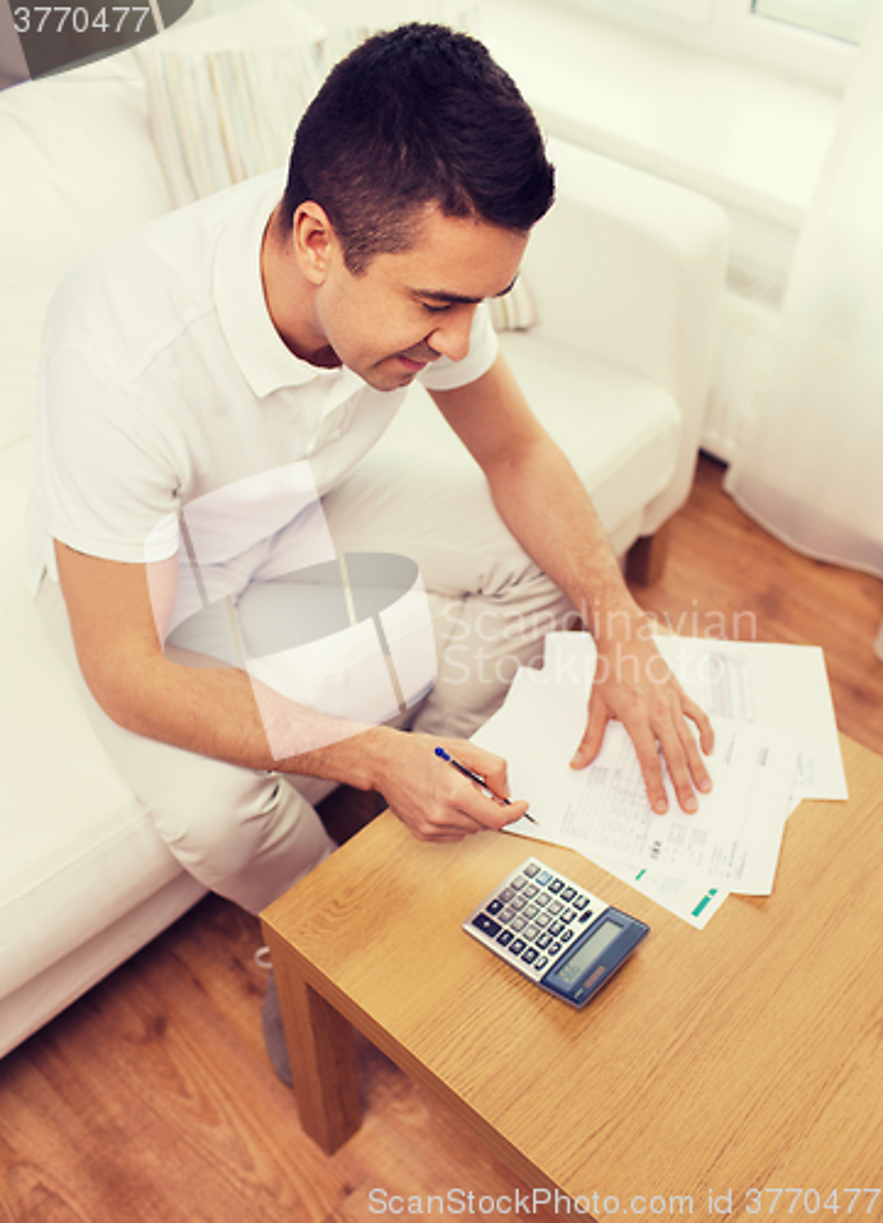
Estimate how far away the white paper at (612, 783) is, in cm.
99.4
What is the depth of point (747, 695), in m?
1.10
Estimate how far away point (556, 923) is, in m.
0.88
